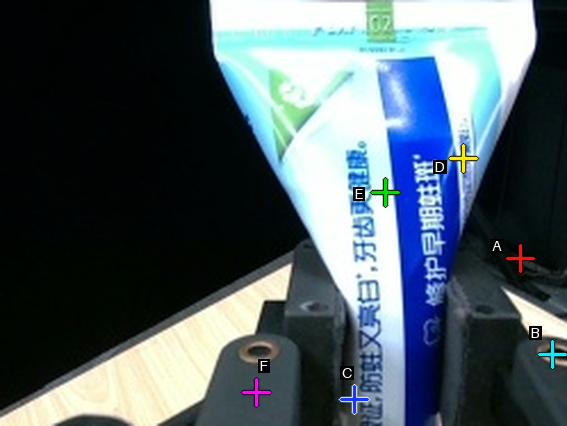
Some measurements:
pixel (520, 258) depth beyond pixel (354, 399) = 136.4cm
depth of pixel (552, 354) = 6.7cm
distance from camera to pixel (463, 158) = 8.2cm
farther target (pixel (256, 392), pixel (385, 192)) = pixel (385, 192)
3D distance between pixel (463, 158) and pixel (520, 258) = 154.0cm
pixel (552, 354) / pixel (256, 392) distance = 4.2cm
